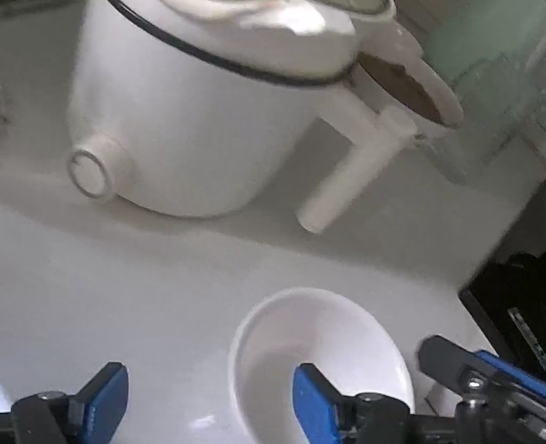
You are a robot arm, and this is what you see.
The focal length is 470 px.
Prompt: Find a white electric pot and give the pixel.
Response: (213,74)

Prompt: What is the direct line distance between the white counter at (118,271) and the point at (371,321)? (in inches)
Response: 6.3

